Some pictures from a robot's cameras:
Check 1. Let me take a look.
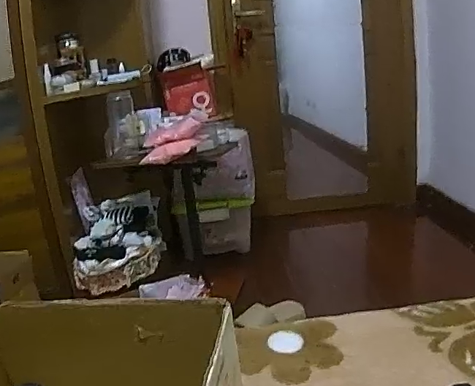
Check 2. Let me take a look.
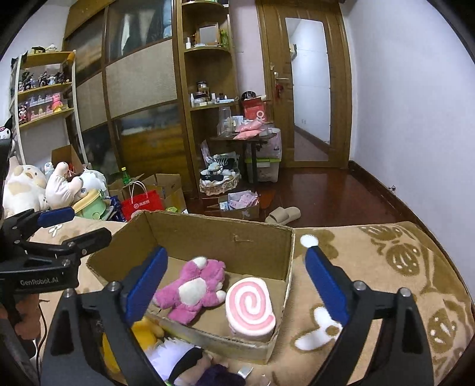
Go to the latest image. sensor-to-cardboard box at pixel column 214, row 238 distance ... 26cm
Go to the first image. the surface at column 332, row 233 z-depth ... 189cm
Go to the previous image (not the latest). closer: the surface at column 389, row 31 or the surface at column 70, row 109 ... the surface at column 70, row 109
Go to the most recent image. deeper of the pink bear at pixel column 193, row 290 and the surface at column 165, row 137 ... the surface at column 165, row 137
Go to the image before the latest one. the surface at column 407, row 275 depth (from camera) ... 149cm
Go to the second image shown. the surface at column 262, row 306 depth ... 18cm
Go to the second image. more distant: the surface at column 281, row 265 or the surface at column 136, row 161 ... the surface at column 136, row 161
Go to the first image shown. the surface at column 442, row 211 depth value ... 192cm
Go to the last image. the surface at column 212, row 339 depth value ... 11cm
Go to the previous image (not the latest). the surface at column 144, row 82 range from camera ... 149cm
